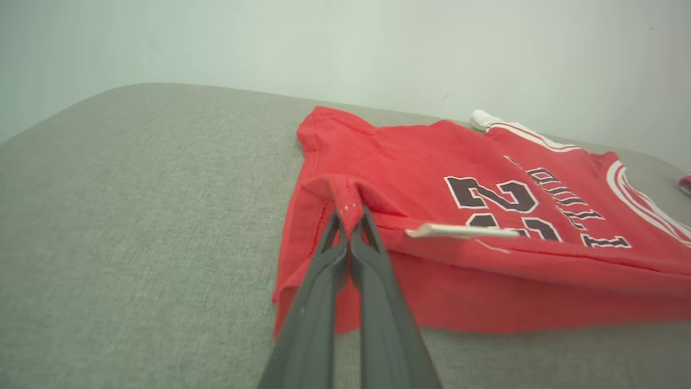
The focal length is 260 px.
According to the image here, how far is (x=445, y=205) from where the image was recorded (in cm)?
23.7

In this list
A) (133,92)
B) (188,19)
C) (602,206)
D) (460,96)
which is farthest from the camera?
(460,96)

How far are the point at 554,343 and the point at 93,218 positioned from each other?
32.1 cm

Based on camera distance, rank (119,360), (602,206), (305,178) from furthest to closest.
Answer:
(602,206) → (305,178) → (119,360)

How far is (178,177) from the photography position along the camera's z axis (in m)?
0.214

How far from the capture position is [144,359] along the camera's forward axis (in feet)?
0.410

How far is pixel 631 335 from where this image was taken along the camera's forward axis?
0.173 metres

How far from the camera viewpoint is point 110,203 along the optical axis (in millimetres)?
186

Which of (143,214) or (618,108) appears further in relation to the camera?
(618,108)

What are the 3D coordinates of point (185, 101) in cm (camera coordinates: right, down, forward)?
(-21.2, -14.0, 33.6)

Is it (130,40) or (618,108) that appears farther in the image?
(618,108)

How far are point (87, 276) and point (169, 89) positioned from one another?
319 mm

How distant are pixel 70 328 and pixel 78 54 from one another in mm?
643

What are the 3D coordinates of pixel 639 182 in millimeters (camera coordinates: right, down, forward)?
(408, -36, 346)

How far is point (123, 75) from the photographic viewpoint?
20.26 inches

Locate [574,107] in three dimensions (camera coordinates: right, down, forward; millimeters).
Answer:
(526, -232, 586)

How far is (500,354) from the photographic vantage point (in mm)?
152

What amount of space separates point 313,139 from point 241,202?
4.33 inches

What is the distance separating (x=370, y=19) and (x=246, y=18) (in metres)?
0.230

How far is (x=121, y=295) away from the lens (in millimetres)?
143

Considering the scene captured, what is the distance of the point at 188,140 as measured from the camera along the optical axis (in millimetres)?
258

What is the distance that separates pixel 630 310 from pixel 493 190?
0.137 m
